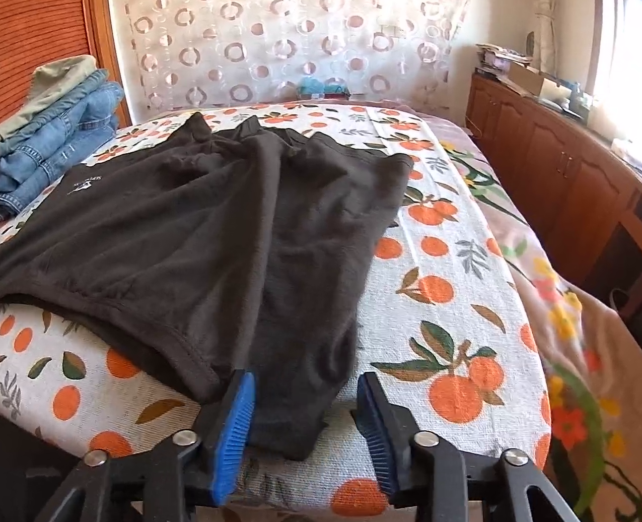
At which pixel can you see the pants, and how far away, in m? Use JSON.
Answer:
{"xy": [232, 241], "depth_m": 0.186}

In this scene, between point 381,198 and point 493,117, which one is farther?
point 493,117

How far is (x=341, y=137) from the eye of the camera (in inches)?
13.46

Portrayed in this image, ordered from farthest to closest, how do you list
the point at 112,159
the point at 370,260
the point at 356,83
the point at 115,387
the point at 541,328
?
the point at 356,83
the point at 541,328
the point at 112,159
the point at 370,260
the point at 115,387

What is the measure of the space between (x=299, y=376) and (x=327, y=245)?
82mm

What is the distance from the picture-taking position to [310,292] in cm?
16.2

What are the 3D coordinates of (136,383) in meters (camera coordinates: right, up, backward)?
(-0.090, -0.057, -0.124)

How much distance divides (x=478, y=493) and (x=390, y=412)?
0.038 metres

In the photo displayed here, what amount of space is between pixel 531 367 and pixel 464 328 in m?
0.046

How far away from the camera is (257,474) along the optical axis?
0.099m

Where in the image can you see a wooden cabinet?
(585, 180)

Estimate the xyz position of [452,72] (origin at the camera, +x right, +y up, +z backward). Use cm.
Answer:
(90.2, 131.5, -171.9)

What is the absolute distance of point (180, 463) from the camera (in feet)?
0.195

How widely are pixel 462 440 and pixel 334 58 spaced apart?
216.1 cm

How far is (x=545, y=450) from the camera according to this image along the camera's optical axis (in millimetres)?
98

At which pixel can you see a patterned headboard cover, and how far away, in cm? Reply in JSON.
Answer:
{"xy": [288, 34], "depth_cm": 162.2}

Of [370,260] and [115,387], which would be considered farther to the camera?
[370,260]

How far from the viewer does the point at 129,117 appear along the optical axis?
185.6 cm

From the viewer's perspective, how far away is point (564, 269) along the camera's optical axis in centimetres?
107.8

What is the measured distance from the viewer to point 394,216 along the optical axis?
0.716ft
